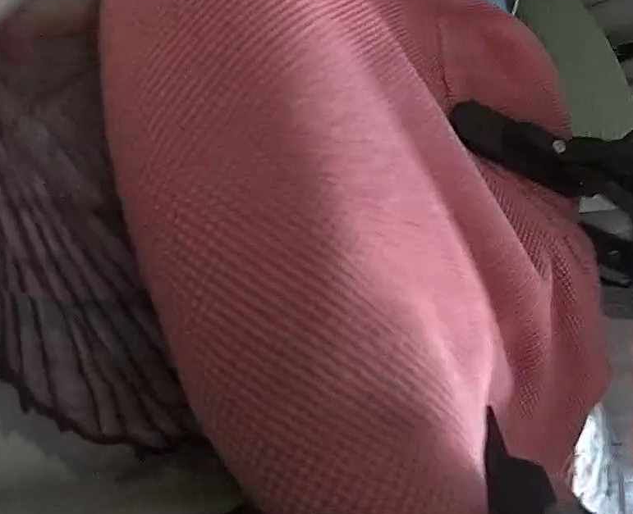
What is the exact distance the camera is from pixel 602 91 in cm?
90.9

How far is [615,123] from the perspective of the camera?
89.5cm

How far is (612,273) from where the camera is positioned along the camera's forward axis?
20.5cm

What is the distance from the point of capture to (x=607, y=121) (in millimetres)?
894

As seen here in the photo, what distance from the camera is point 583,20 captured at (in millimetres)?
957

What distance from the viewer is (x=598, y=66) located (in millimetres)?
923

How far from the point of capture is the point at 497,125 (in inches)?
6.74

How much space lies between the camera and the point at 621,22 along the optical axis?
41.59 inches

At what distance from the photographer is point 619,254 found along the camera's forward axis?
0.204 m
